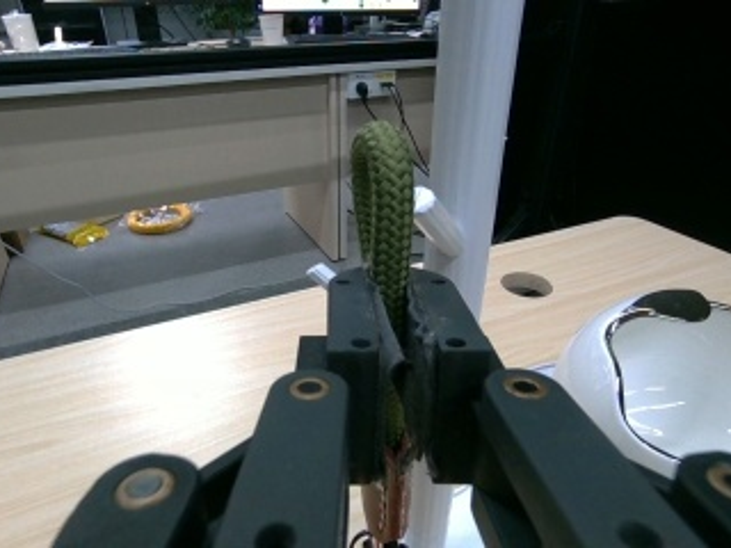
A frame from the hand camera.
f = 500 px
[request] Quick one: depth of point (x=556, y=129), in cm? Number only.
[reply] 133.2
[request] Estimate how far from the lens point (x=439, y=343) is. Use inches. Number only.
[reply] 3.2
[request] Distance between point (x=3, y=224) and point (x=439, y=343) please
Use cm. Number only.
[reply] 162.5
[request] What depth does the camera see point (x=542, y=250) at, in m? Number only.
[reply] 0.573
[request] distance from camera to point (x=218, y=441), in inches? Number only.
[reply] 12.6
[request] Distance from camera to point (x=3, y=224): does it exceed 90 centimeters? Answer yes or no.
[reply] yes
